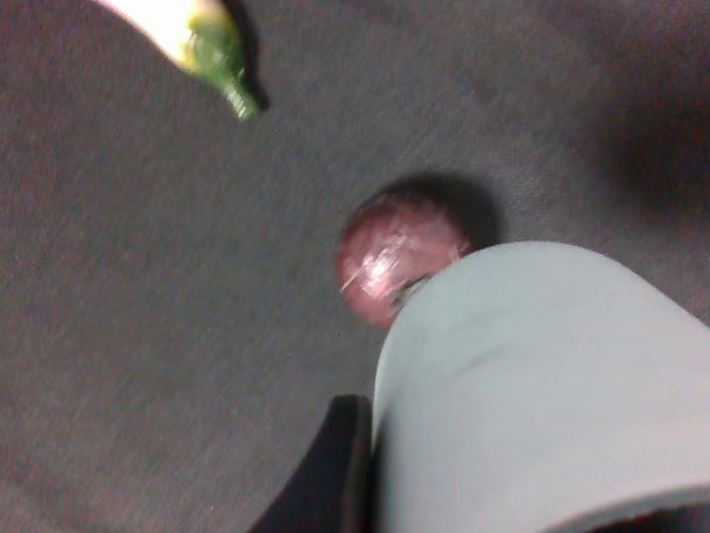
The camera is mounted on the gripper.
Operator: what is distance of pixel (17, 214) to the camera
Robot: about 336 mm
Operator: Tell me the distance from the viewpoint to pixel (137, 131).
Robot: about 322 mm
Operator: Guess how far pixel (462, 210) is from the lens.
Robot: about 315 mm
Operator: depth of pixel (569, 21)
Robot: about 294 mm
